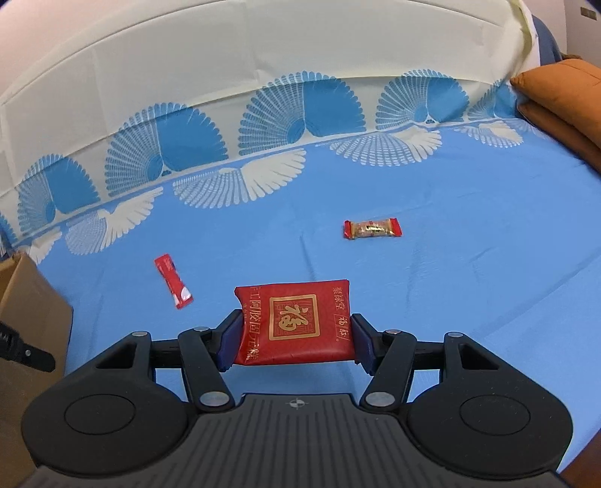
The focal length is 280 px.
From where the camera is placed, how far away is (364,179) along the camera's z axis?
0.430 m

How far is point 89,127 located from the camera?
0.410 metres

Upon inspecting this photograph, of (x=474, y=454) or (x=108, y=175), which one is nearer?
(x=474, y=454)

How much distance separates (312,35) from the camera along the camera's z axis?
1.423ft

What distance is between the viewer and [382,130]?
54.8 centimetres

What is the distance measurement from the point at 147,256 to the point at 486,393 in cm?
43.2

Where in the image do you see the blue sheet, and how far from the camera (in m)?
(470, 300), 0.251 m

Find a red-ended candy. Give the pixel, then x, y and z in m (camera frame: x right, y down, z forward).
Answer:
(373, 229), at (0.093, -0.027, 0.341)

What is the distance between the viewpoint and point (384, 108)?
53.7cm

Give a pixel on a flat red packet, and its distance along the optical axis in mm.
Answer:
(293,325), 135 mm

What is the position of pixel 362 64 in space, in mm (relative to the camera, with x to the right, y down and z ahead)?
(132, -387, 479)

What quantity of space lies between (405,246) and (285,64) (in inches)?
16.10

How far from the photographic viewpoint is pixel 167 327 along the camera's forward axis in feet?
0.942

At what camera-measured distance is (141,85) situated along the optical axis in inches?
16.10

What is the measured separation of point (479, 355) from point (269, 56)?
56.2cm

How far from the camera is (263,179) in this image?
47.5cm

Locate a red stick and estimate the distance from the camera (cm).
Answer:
(174, 282), 33.5 cm

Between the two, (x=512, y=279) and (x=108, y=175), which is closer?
(x=512, y=279)

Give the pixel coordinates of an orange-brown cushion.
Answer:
(564, 98)

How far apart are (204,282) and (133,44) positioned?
48.1 centimetres

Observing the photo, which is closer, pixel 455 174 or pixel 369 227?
pixel 369 227

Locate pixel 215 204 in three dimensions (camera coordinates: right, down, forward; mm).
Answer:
(-136, -77, 446)
